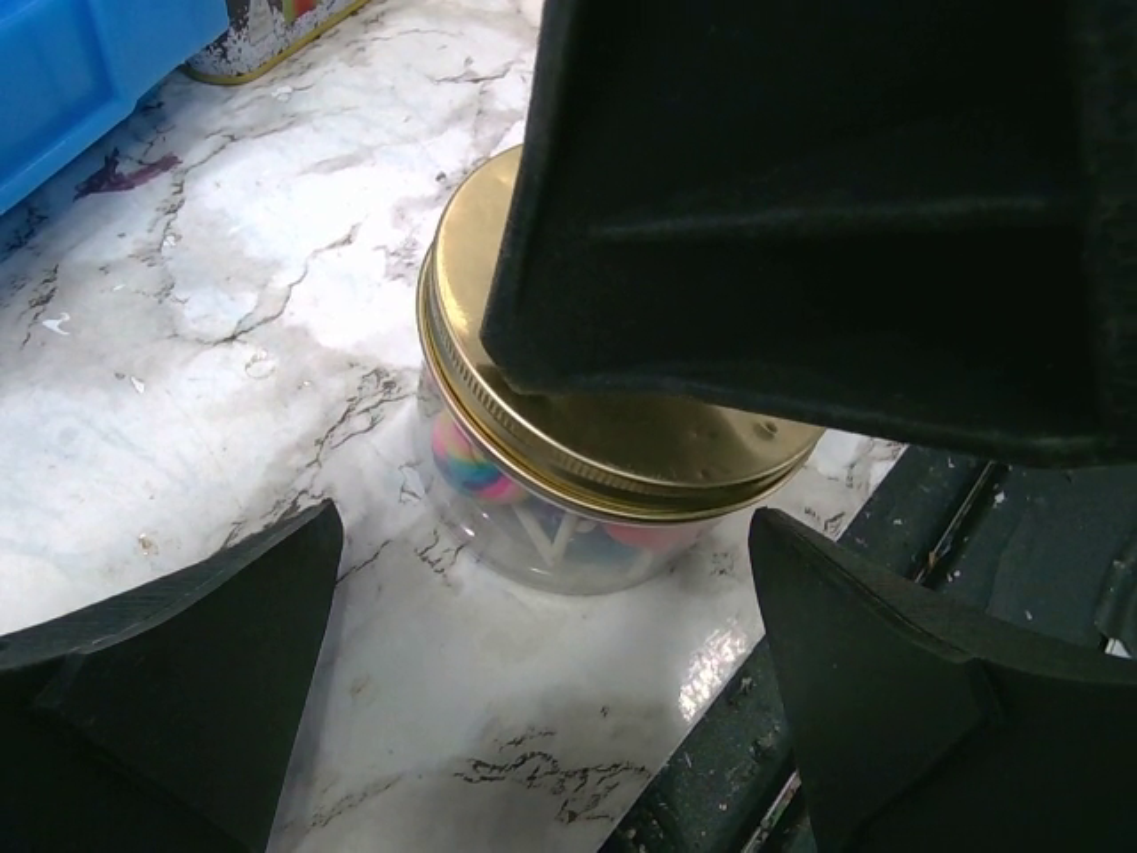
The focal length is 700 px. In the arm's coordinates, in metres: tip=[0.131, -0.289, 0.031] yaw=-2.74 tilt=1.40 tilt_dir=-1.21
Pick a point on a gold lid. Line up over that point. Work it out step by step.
Gold lid: at (633, 457)
Spot straight below the gripper: (542, 523)
Offset right in the image ~ 0.005 m
Offset up in the image ~ -0.005 m, ignoring height (the point only appears above the landing spot because of the viewpoint)
Image right, in the arm's axes = (cos(yaw), sin(yaw)) = (cos(-2.74), sin(-2.74)) = (-0.920, -0.391)
Image up, in the arm's axes = (-sin(yaw), cos(yaw)) = (0.391, -0.920)
Move = offset right * image right + offset up * image up = 0.005 * (-0.920, -0.391) + (-0.005) * (0.391, -0.920) = (-0.007, 0.003) m
New position = tip + move = (0.131, -0.289) + (-0.007, 0.003) = (0.124, -0.286) m
Length of the move = sqrt((-0.007)**2 + 0.003**2) = 0.008 m
Lined up already (within 0.02 m)? 0.008 < 0.02, so yes
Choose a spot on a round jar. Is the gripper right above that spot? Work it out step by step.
Round jar: at (578, 493)
Spot straight below the gripper: (542, 523)
Offset right in the image ~ -0.002 m
Offset up in the image ~ -0.009 m, ignoring height (the point only appears above the landing spot because of the viewpoint)
Image right, in the arm's axes = (cos(yaw), sin(yaw)) = (cos(-2.74), sin(-2.74)) = (-0.920, -0.391)
Image up, in the arm's axes = (-sin(yaw), cos(yaw)) = (0.391, -0.920)
Move = offset right * image right + offset up * image up = -0.002 * (-0.920, -0.391) + (-0.009) * (0.391, -0.920) = (-0.002, 0.009) m
New position = tip + move = (0.131, -0.289) + (-0.002, 0.009) = (0.129, -0.280) m
Length of the move = sqrt((-0.002)**2 + 0.009**2) = 0.009 m
Lined up (within 0.02 m)? 0.009 < 0.02, so yes
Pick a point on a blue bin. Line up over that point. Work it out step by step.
Blue bin: at (80, 61)
Spot straight below the gripper: (542, 523)
Offset right in the image ~ -0.113 m
Offset up in the image ~ 0.094 m
Image right, in the arm's axes = (cos(yaw), sin(yaw)) = (cos(-2.74), sin(-2.74)) = (-0.920, -0.391)
Image up, in the arm's axes = (-sin(yaw), cos(yaw)) = (0.391, -0.920)
Move = offset right * image right + offset up * image up = -0.113 * (-0.920, -0.391) + 0.094 * (0.391, -0.920) = (0.141, -0.042) m
New position = tip + move = (0.131, -0.289) + (0.141, -0.042) = (0.272, -0.331) m
Length of the move = sqrt(0.141**2 + (-0.042)**2) = 0.147 m
Lined up already (within 0.02 m)? 0.147 >= 0.02, so no
